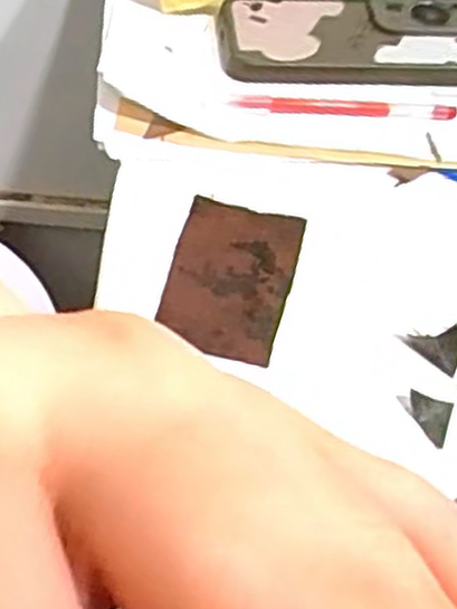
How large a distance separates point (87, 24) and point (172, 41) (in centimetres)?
27.6

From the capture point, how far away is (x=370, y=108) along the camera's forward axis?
499 millimetres

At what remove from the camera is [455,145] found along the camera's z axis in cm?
49.4

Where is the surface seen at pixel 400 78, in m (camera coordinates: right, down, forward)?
(0.099, -0.130, 0.518)

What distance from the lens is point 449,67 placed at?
0.521m

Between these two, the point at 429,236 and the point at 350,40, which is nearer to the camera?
the point at 429,236

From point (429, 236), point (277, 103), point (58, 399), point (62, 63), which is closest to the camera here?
point (58, 399)

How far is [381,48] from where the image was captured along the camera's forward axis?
522mm

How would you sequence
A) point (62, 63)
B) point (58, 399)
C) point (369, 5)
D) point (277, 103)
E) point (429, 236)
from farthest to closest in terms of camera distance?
point (62, 63)
point (369, 5)
point (277, 103)
point (429, 236)
point (58, 399)

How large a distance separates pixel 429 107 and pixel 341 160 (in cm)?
7.2

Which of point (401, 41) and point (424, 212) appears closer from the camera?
point (424, 212)

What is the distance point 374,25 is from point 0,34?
417 millimetres

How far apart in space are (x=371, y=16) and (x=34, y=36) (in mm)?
378

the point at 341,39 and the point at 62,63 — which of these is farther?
the point at 62,63

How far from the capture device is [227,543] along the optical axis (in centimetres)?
7.2

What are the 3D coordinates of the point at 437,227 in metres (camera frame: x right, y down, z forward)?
(0.104, -0.038, 0.447)

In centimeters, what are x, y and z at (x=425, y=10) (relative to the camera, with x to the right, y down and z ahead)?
(11.9, -17.8, 54.7)

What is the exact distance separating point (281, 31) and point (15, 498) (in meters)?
0.486

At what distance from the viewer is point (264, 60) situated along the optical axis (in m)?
0.512

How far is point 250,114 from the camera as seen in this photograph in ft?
1.606

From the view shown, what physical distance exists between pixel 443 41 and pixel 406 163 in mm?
106

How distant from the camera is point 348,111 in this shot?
499mm

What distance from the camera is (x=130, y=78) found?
0.489 metres
